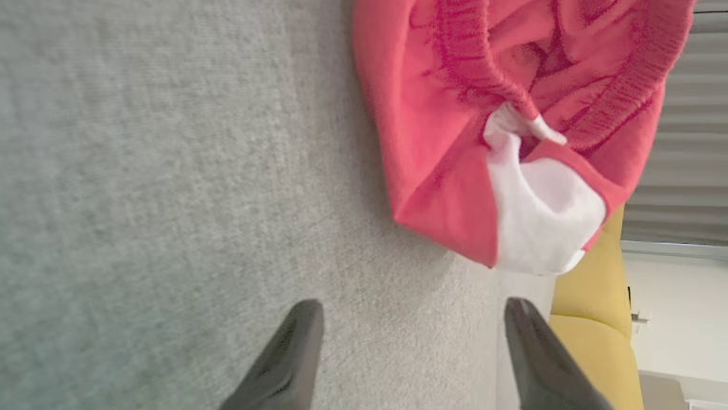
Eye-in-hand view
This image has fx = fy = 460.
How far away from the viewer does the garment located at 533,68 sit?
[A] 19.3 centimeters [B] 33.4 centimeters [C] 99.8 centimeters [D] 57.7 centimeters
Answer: [A] 19.3 centimeters
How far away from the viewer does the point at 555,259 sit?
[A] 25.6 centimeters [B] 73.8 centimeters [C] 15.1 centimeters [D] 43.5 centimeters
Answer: [C] 15.1 centimeters
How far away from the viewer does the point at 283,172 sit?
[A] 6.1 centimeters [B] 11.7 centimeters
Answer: [B] 11.7 centimeters
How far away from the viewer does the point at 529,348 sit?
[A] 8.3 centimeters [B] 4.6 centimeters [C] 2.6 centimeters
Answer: [A] 8.3 centimeters
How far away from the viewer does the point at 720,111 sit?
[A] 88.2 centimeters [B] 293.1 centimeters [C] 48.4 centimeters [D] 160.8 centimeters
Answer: [B] 293.1 centimeters
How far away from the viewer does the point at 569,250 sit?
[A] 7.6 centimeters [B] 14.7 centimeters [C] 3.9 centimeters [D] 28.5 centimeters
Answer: [B] 14.7 centimeters
